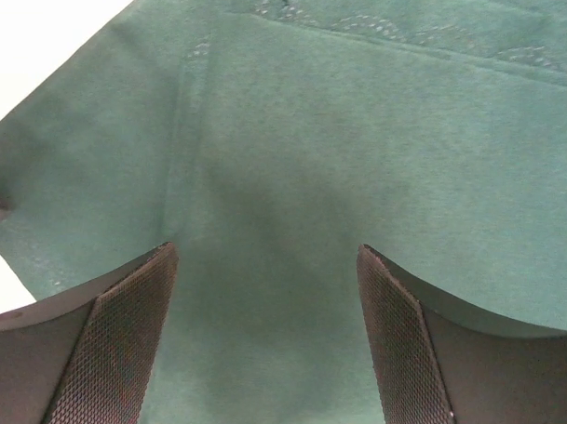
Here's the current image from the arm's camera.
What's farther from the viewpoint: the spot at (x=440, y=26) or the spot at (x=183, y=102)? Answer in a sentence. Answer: Comparing the spot at (x=183, y=102) and the spot at (x=440, y=26), the more distant object is the spot at (x=183, y=102).
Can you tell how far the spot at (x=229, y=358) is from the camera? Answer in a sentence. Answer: From the lens, the spot at (x=229, y=358) is about 21.9 cm away.
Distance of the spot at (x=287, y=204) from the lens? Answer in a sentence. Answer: From the lens, the spot at (x=287, y=204) is about 19.1 cm away.
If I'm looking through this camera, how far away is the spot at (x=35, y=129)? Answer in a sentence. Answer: The distance from the camera to the spot at (x=35, y=129) is 20.0 cm.
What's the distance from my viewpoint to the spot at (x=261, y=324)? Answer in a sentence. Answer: As far as I can tell, the spot at (x=261, y=324) is 21.0 cm from the camera.
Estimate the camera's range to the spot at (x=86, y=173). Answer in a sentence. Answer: The camera is separated from the spot at (x=86, y=173) by 20.2 cm.
